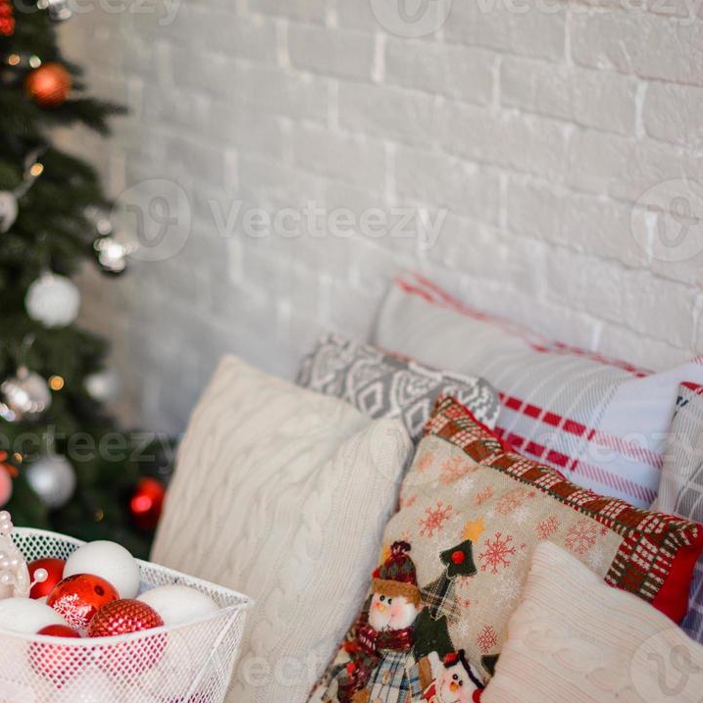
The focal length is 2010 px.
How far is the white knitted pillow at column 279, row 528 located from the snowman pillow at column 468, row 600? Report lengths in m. 0.32
